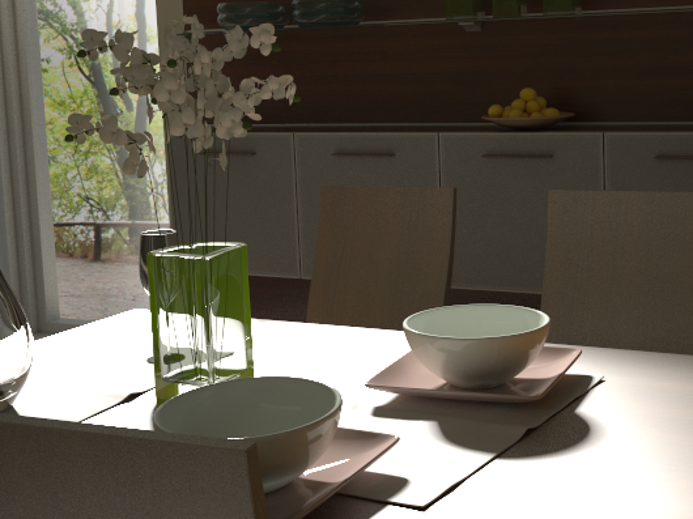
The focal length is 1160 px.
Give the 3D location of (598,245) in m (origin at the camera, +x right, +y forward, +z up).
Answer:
(0.54, 2.45, 0.03)

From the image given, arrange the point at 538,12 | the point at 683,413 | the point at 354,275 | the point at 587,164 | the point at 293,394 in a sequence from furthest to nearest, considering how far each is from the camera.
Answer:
1. the point at 538,12
2. the point at 587,164
3. the point at 354,275
4. the point at 683,413
5. the point at 293,394

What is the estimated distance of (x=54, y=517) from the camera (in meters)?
1.07

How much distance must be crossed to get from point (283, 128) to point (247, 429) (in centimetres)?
323

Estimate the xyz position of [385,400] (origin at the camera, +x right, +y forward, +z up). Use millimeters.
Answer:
(61, 1809, -217)

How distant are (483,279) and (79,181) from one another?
94.9 inches

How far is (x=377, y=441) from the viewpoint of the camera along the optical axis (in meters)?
1.53

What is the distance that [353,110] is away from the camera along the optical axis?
4680mm

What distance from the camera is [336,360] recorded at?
207cm

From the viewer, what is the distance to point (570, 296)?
8.07 ft

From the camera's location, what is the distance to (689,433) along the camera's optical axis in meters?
1.59

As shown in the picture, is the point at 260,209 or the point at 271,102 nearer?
the point at 260,209

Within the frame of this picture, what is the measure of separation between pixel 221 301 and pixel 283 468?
43 centimetres

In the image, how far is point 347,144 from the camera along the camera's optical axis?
433cm

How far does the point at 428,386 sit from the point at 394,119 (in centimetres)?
286

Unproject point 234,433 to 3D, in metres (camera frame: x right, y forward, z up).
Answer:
(-0.14, 1.55, -0.23)

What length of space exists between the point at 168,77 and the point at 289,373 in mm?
588

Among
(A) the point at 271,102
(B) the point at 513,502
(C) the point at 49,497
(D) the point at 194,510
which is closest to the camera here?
(D) the point at 194,510

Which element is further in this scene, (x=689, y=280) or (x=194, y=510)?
(x=689, y=280)

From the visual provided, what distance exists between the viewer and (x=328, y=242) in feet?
9.11

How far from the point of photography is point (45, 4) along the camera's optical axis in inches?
221

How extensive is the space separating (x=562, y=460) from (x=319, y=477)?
0.32 metres

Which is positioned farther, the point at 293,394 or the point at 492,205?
the point at 492,205
